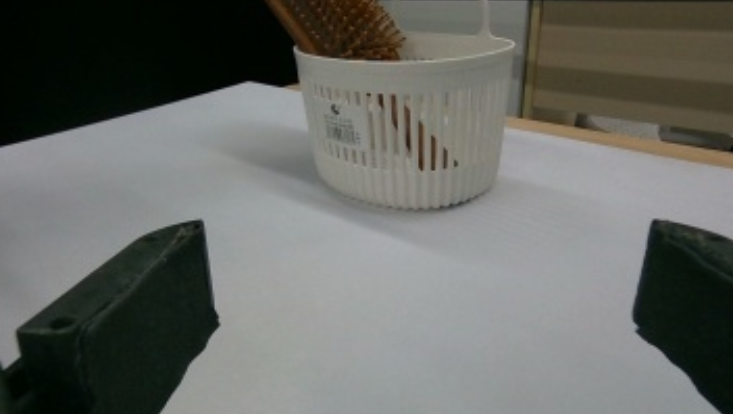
the brown wooden hairbrush at 327,7 distance from lens: 32.9 cm
nearest pick (the small white slotted basket at 411,136, pixel 411,365): pixel 411,365
farther item, pixel 134,311 vs pixel 544,231: pixel 544,231
Distance (the brown wooden hairbrush at 327,7, the small white slotted basket at 411,136): 12.3 cm
pixel 138,119 depth estimate: 55.1 cm
